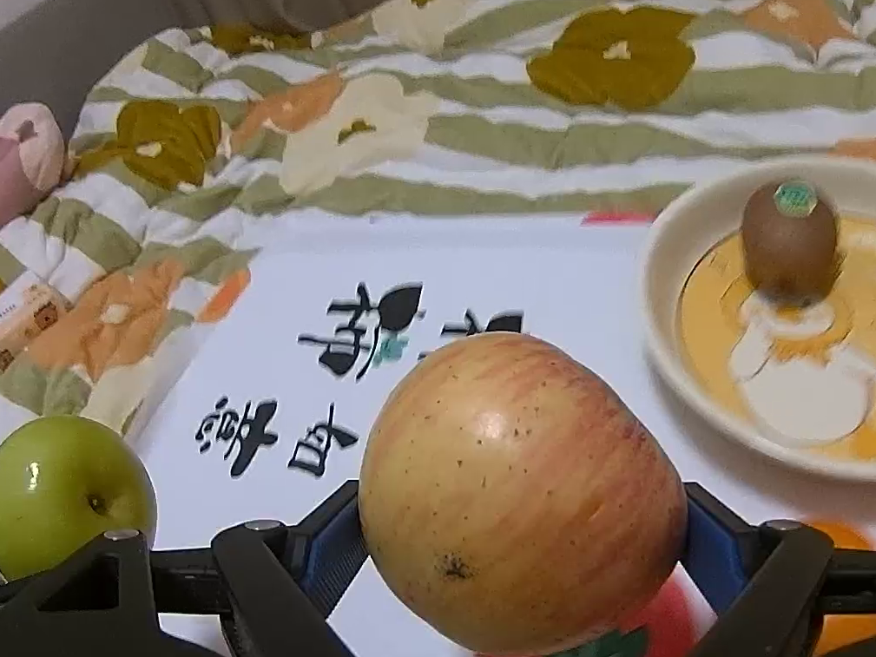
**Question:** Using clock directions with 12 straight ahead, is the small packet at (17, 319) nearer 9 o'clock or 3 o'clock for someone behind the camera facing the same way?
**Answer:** 9 o'clock

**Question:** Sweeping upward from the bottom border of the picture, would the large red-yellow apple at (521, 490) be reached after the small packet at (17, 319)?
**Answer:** no

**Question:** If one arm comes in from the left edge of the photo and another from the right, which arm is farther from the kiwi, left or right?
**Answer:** left

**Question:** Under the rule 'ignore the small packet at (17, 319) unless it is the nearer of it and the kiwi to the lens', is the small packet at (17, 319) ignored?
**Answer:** yes

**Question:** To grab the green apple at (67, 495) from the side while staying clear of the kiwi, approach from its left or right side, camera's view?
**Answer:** left

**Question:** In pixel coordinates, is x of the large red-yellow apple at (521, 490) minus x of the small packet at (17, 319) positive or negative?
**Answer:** positive

